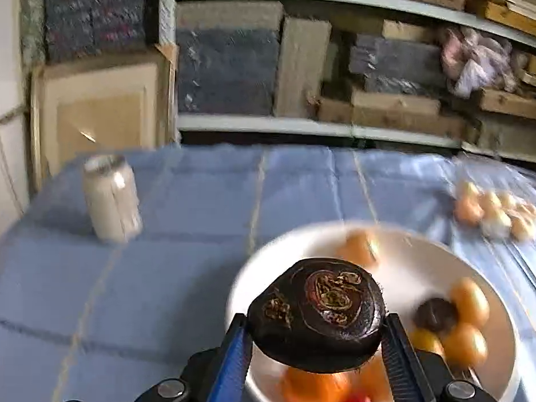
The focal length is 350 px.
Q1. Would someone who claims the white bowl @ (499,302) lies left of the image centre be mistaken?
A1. yes

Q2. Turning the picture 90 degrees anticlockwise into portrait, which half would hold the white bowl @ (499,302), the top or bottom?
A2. top

